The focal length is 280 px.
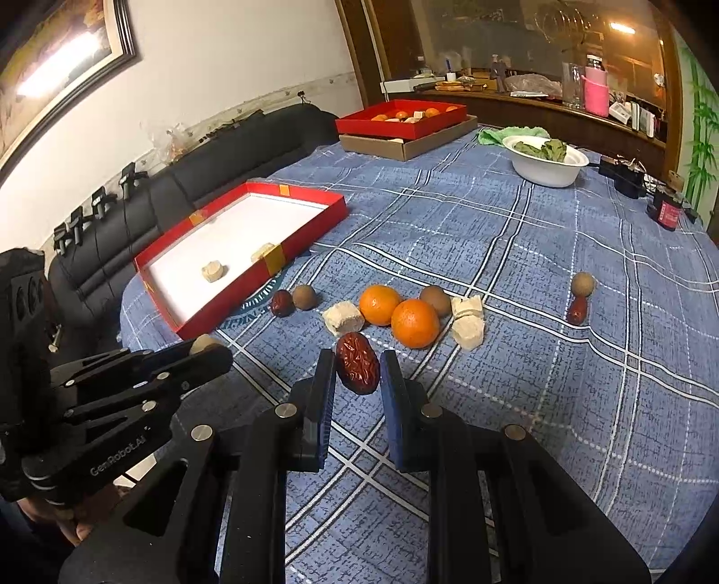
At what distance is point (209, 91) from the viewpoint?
3.347 feet

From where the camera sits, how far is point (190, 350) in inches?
5.95

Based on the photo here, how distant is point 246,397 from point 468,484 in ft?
0.597

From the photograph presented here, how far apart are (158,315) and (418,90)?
115.6 cm

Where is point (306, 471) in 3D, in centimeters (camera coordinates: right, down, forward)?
(-1.4, 5.1, 6.6)

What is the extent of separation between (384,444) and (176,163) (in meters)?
1.456

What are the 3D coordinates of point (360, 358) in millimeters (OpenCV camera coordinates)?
(2, 29, 120)

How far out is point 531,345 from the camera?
17.0cm

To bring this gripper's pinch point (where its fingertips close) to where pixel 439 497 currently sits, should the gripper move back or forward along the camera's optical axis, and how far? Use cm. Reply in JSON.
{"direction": "back", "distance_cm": 8.1}

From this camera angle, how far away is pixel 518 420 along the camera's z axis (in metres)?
0.137

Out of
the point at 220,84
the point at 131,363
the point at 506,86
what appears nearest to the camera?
the point at 131,363

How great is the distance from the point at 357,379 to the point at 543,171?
1.289 ft

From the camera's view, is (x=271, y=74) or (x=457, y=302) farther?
(x=271, y=74)

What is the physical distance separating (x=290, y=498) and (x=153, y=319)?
11.17 inches

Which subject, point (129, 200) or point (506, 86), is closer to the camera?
point (506, 86)

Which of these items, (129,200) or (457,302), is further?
(129,200)

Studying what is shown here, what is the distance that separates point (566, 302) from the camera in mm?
186

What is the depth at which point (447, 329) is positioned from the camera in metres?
0.201

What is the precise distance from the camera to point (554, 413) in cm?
13.1

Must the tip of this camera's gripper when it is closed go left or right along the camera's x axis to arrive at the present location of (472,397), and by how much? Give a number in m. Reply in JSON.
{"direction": "right", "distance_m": 0.074}

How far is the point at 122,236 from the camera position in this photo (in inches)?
36.66

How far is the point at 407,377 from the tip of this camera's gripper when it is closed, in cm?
6.5

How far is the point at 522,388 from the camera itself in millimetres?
151

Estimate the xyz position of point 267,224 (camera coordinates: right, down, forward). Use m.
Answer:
(-0.131, -0.102, 0.386)

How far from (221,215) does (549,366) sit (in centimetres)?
52.8

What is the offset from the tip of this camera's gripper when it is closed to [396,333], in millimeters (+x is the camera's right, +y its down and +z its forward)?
(27, -8, 60)

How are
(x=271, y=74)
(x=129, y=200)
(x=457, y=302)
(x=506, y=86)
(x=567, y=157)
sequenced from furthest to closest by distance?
(x=271, y=74), (x=129, y=200), (x=506, y=86), (x=567, y=157), (x=457, y=302)
